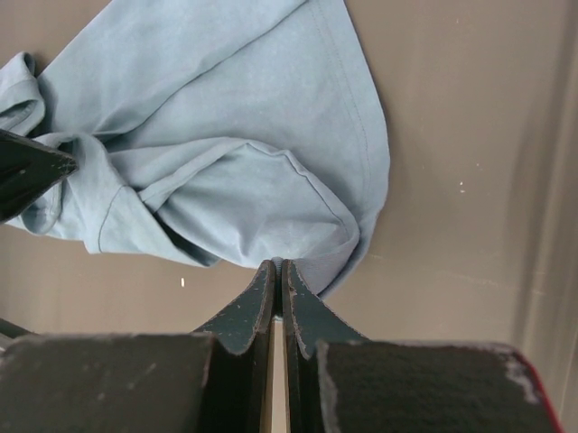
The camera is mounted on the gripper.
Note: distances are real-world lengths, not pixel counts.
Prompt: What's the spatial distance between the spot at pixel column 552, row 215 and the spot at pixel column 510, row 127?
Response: Straight line: 5.9 cm.

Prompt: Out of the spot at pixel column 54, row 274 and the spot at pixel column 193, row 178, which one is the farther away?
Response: I'd go with the spot at pixel column 54, row 274.

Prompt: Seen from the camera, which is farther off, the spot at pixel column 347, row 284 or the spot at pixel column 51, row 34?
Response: the spot at pixel column 51, row 34

